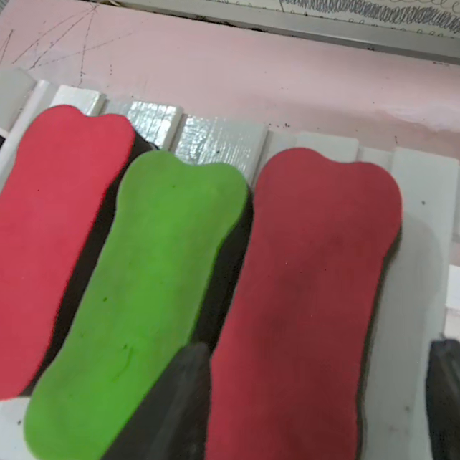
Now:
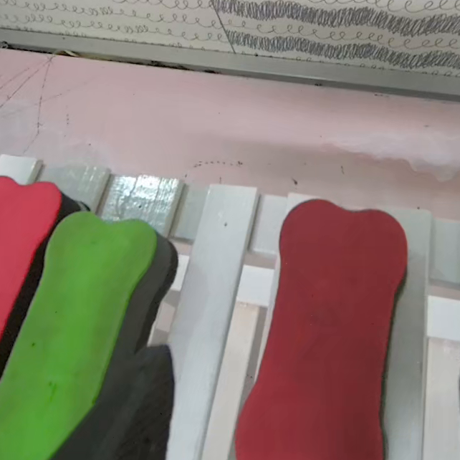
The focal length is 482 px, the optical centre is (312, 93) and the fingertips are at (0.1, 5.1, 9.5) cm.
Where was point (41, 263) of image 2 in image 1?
[112, 205]
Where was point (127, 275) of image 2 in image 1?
[215, 228]
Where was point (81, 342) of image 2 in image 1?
[160, 302]
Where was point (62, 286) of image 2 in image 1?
[138, 235]
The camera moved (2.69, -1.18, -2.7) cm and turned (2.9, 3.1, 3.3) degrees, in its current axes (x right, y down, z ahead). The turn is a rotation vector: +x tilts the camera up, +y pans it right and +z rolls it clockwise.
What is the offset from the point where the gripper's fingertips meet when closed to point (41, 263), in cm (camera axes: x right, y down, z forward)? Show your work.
Match in image 1: (112, 205)
Lens distortion: small
Corrected for the turn = (112, 205) rotated by (-2.9, -3.1, -3.3) degrees = (85, 247)
Shift in x = 85 − 41 = 44 px
Pixels from centre = 85 − 312 = -227 px
Depth = (focal length × move right − pixels from centre × move ahead) ÷ shift = (482 × 2.69 − (-227) × (-2.7)) ÷ 44 = (1296.58 − 612.9) ÷ 44 = 683.68 ÷ 44 = 15.5 cm
Right of the camera ≈ -8.7 cm
Down from the camera ≈ 5.1 cm
From the fingertips = (right, down, depth) − fingertips = (-8.7, 5.1, 15.5) − (0.1, 5.1, 9.5) = (-8.8, 0.0, 6.0) cm
Between the fingers? no
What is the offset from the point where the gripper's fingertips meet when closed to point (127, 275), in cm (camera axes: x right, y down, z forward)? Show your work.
Match in image 1: (215, 228)
Lens distortion: small
Corrected for the turn = (215, 228) rotated by (-2.9, -3.1, -3.3) degrees = (195, 263)
Shift in x = 195 − 127 = 68 px
Pixels from centre = 195 − 312 = -117 px
Depth = (focal length × move right − pixels from centre × move ahead) ÷ shift = (482 × 2.69 − (-117) × (-2.7)) ÷ 68 = (1296.58 − 315.9) ÷ 68 = 980.68 ÷ 68 = 14.4 cm
Right of the camera ≈ -5.6 cm
Down from the camera ≈ 5.1 cm
From the fingertips = (right, down, depth) − fingertips = (-5.6, 5.1, 14.4) − (0.1, 5.1, 9.5) = (-5.7, 0.0, 4.9) cm
Between the fingers? no
